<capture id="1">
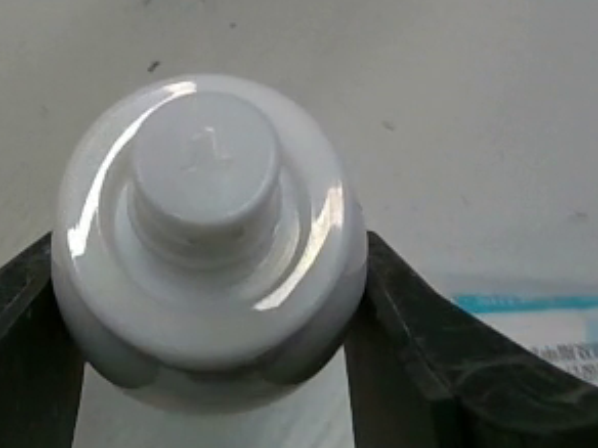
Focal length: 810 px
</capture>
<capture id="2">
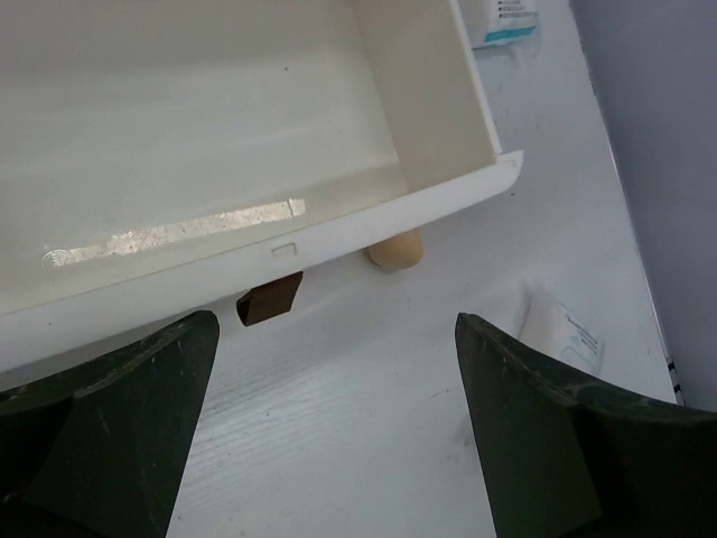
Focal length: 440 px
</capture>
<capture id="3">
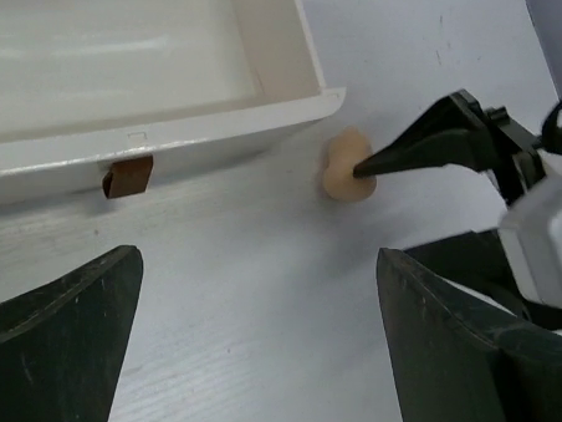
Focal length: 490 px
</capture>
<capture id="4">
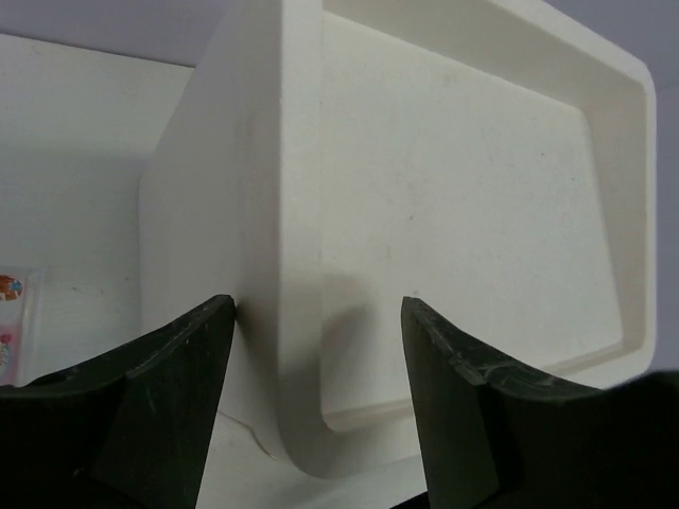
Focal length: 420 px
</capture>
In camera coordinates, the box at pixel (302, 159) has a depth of 12.6 centimetres.
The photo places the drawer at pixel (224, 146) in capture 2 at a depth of 21.7 centimetres.
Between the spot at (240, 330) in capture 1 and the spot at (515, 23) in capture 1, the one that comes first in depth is the spot at (240, 330) in capture 1.
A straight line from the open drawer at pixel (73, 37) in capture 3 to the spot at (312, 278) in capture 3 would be 22.0 centimetres long.
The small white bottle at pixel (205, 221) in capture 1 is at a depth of 9.5 centimetres.
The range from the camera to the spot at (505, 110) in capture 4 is 22.6 centimetres.
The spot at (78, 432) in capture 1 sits 21.5 centimetres from the camera.
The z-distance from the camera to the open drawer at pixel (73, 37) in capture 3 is 28.4 centimetres.
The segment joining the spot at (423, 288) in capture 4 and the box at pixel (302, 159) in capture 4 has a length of 7.9 centimetres.
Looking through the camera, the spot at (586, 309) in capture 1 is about 21.6 centimetres away.
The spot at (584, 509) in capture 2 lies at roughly 7.0 centimetres from the camera.
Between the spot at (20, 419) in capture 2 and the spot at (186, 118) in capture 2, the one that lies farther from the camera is the spot at (186, 118) in capture 2.
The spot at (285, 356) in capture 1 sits 11.1 centimetres from the camera.
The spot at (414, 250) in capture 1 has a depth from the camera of 24.3 centimetres.
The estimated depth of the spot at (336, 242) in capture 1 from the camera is 11.2 centimetres.
